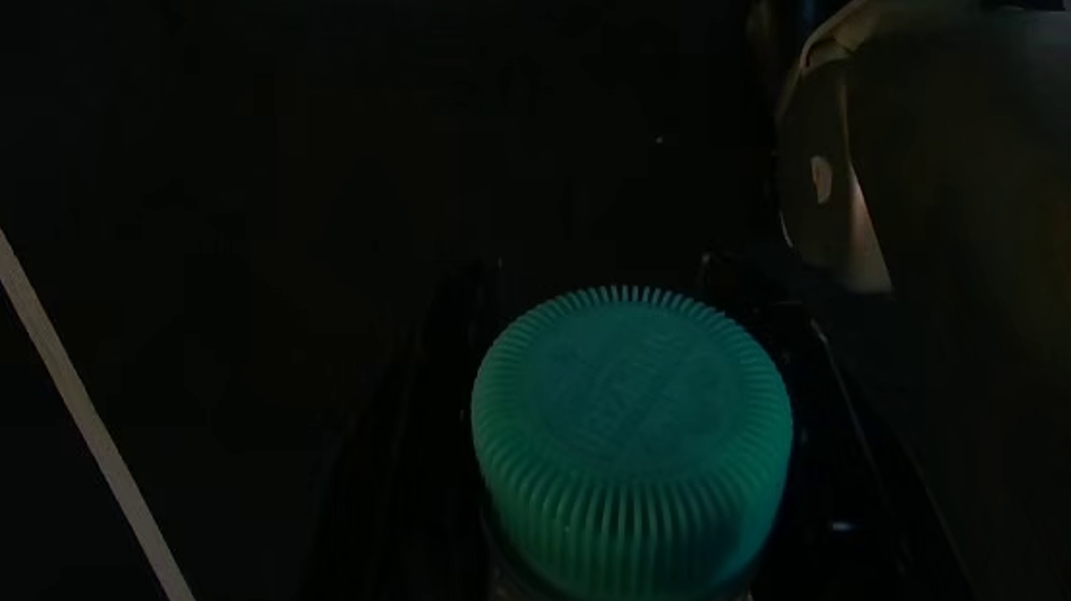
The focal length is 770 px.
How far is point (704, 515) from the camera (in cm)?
6.2
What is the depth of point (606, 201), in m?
0.64
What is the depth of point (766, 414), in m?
0.07
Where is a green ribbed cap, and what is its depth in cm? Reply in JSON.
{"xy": [635, 412], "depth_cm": 6.8}
